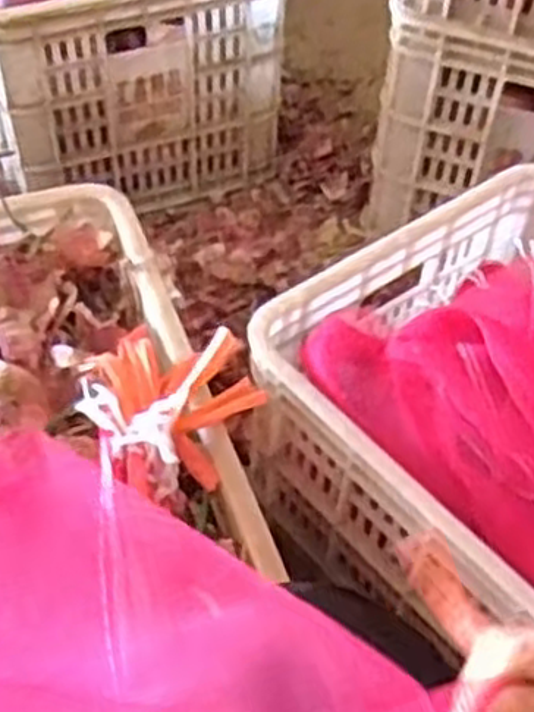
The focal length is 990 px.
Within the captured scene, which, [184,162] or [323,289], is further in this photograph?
[184,162]

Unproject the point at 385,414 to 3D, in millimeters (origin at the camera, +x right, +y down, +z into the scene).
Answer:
(88, 45, 743)

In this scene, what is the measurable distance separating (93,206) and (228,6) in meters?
0.395

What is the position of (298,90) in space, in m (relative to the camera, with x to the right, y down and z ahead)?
(0.043, -0.357, 1.443)

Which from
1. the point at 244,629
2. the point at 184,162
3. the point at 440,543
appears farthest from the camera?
the point at 184,162

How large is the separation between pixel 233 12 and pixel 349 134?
0.309m

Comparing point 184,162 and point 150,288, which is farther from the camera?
point 184,162

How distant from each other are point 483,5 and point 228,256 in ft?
1.288

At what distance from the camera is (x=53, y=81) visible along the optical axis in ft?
3.741

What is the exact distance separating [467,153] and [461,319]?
0.474m

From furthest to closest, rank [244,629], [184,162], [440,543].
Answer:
[184,162], [440,543], [244,629]

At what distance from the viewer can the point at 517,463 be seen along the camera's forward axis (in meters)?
0.702

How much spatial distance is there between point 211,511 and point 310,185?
0.707 m

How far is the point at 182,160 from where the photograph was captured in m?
1.279

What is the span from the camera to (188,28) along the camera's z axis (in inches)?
46.25

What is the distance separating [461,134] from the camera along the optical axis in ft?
3.753

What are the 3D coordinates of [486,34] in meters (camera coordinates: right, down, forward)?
(0.220, -0.315, 1.062)

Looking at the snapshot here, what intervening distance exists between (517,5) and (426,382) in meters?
0.494

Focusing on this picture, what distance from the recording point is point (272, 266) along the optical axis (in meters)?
1.239

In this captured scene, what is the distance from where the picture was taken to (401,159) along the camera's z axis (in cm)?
118.5

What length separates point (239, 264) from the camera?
4.028 ft

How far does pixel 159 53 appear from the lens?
46.33 inches
